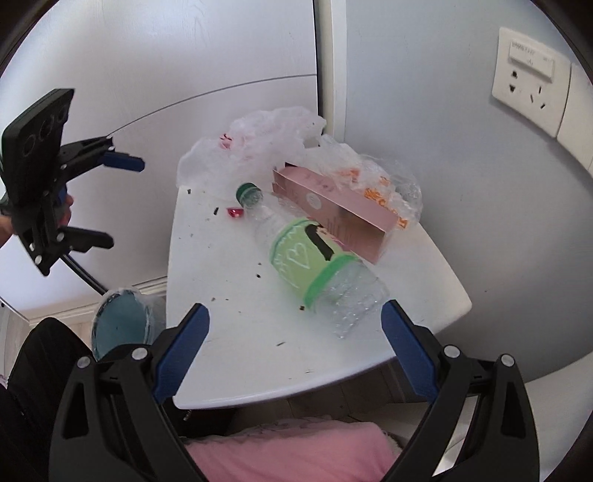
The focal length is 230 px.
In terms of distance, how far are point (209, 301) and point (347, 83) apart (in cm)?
48.4

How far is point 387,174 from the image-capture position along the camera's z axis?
0.867 feet

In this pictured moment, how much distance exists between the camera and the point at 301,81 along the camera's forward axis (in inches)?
16.14

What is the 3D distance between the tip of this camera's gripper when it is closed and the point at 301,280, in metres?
0.065

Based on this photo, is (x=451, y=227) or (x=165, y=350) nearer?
(x=165, y=350)

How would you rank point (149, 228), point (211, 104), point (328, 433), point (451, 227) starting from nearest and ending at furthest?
point (328, 433)
point (451, 227)
point (211, 104)
point (149, 228)

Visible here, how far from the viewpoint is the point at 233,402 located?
6.89 inches

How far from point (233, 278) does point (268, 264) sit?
0.142 feet

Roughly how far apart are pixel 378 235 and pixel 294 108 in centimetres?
21.4

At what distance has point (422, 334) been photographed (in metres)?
0.077

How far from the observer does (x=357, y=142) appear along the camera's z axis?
0.452 m

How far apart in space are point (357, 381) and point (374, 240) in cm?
61.6

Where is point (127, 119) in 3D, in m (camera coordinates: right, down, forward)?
(-0.366, -0.283, 0.346)

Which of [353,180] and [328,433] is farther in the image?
[353,180]

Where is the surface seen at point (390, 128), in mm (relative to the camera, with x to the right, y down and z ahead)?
(164, -203, 326)

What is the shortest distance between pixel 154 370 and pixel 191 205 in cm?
32.9

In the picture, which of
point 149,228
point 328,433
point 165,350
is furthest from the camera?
point 149,228

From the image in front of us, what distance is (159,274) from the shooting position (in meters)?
0.761

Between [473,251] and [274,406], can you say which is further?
[274,406]

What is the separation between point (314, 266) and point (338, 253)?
0.024 metres

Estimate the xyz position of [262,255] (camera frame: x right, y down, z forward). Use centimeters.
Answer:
(-3.7, 0.9, 27.0)

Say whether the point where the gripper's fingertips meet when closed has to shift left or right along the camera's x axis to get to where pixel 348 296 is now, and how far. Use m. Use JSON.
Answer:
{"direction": "right", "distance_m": 0.041}

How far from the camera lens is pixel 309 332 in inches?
8.33

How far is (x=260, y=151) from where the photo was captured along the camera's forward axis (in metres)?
0.282

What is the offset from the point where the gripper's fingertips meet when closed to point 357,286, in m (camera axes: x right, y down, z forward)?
(0.048, -0.006, 0.042)

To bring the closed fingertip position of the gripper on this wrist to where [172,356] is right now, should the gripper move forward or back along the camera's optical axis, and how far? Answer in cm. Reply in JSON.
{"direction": "back", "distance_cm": 5.9}

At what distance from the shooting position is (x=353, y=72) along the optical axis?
34.9cm
